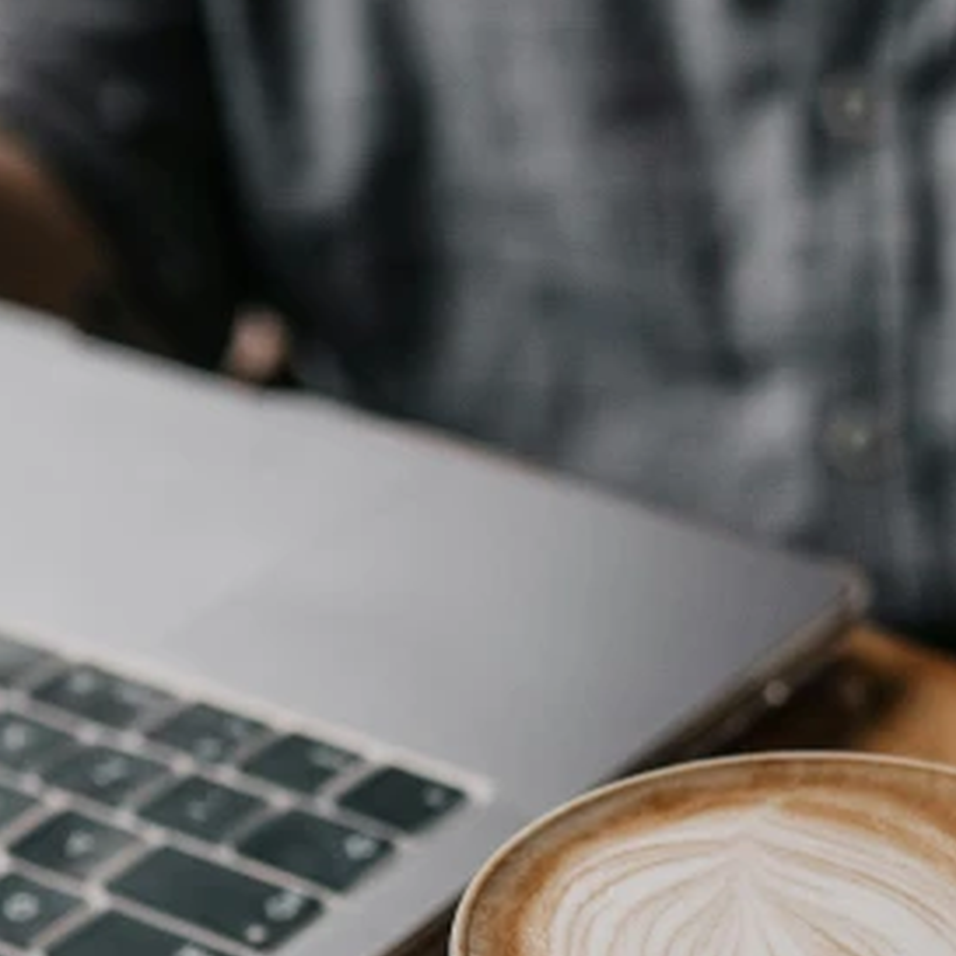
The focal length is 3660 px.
The vector from the laptop key seen at (215, 898) to the coffee seen at (824, 954) has a length of 11.5 cm.
In camera coordinates, the coffee seen at (824, 954) has a depth of 44.3 cm.
